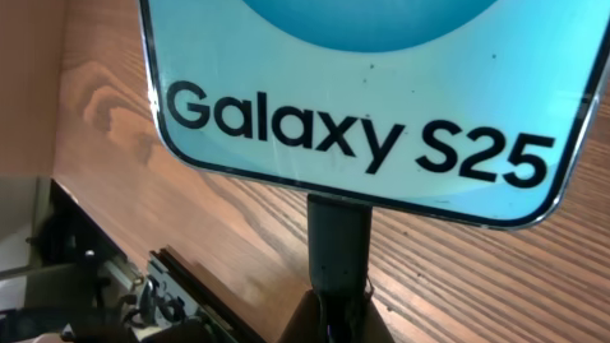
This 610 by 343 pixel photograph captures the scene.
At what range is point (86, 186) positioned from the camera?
0.689m

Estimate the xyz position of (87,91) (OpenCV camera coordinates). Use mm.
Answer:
(-337, -126, 666)

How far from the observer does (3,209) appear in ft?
6.686

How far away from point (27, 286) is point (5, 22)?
191.1cm

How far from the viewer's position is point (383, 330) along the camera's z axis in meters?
0.072

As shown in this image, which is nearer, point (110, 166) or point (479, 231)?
point (479, 231)

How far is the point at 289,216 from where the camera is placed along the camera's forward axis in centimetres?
38.1

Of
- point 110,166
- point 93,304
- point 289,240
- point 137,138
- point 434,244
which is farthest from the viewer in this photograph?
point 93,304

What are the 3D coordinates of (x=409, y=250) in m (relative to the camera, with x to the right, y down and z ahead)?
(0.077, 0.058, 0.300)

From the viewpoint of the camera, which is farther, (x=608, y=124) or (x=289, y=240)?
(x=289, y=240)

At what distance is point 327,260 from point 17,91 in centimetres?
80.1

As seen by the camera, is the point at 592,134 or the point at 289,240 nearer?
the point at 592,134

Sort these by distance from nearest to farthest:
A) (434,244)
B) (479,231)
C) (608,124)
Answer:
(608,124) → (479,231) → (434,244)

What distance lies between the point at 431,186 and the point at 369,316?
0.031 m

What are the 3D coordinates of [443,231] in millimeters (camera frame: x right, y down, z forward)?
(96, 41, 280)

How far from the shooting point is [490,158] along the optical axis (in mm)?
54

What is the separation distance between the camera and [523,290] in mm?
247

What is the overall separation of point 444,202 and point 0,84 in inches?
32.40

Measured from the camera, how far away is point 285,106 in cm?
6.1

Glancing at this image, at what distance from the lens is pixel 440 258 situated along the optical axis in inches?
11.15

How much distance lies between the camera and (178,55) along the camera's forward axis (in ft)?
0.205

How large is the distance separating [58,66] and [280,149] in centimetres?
80.7
